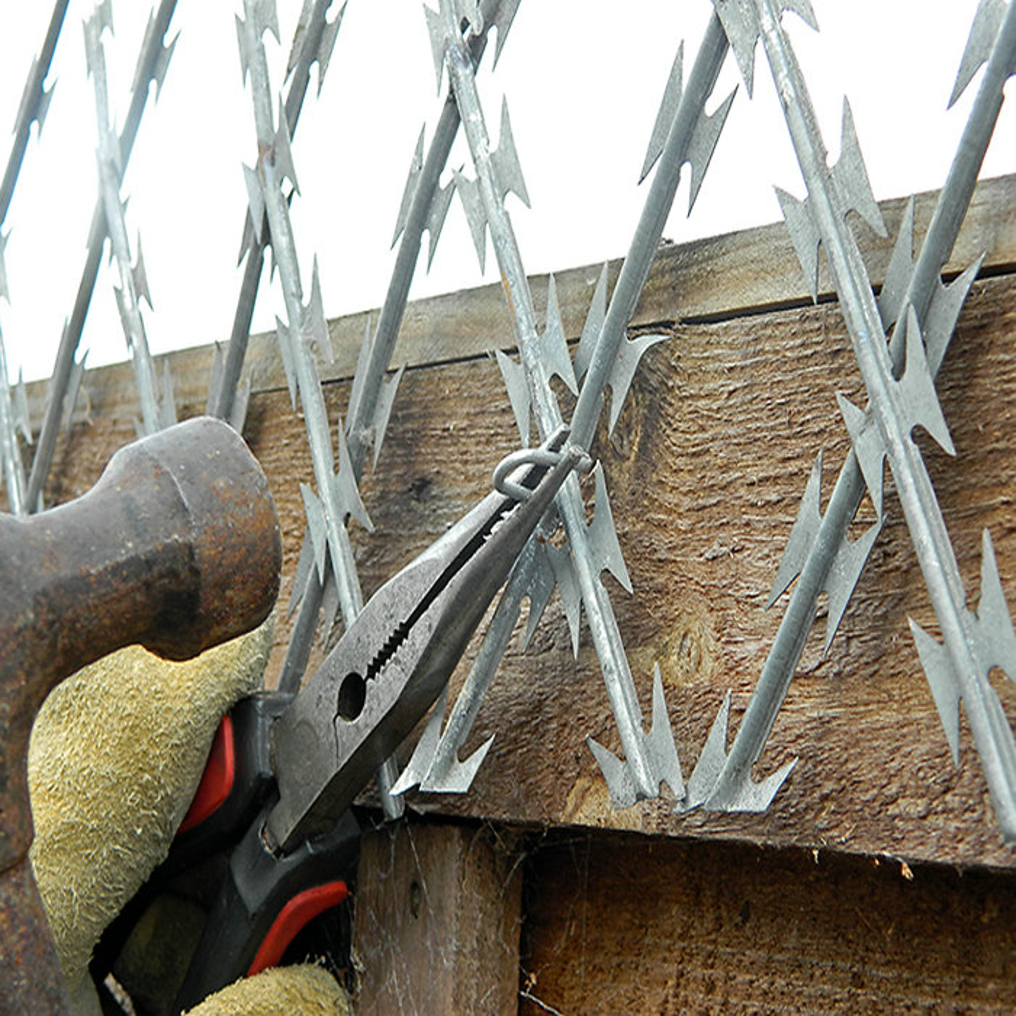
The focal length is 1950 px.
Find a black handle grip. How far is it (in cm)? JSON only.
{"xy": [269, 904], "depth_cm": 32.3}
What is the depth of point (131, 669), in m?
0.34
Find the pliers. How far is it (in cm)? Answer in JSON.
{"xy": [337, 736], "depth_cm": 31.0}
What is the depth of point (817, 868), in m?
0.30
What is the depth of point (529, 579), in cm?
30.4
